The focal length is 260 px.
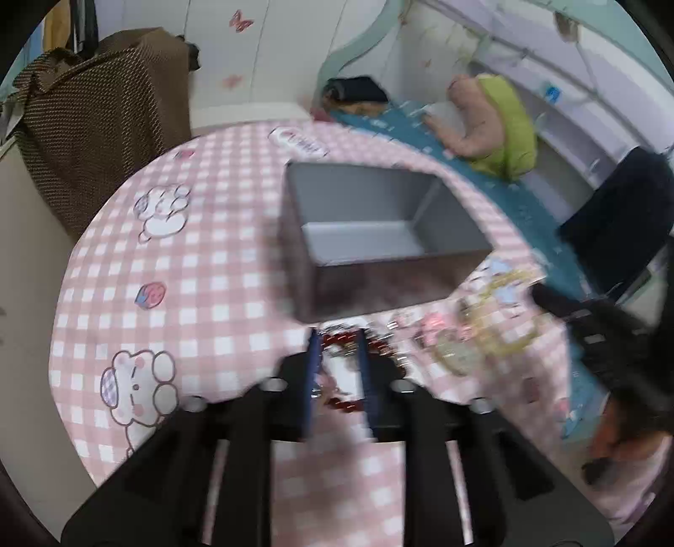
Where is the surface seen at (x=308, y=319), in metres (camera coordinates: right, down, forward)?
(-0.019, 0.033, 0.171)

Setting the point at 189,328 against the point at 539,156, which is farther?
the point at 539,156

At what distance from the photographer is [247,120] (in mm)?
1003

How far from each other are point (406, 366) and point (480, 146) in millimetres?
1354

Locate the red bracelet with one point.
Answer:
(341, 341)

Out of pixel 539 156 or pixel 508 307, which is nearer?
pixel 508 307

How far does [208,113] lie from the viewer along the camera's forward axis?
3.255 ft

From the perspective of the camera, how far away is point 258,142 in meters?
0.305

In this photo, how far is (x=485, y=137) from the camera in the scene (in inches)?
41.28

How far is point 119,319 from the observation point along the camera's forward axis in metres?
0.135

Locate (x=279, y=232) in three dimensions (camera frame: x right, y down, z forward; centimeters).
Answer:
(-4.9, -3.2, 21.2)

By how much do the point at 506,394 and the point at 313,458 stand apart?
0.169m

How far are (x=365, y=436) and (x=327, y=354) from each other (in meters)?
0.061

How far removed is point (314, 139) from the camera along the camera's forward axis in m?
0.339

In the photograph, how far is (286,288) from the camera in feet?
0.618

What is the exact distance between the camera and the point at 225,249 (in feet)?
0.640

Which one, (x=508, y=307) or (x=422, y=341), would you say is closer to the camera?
(x=422, y=341)

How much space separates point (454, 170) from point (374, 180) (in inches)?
43.05
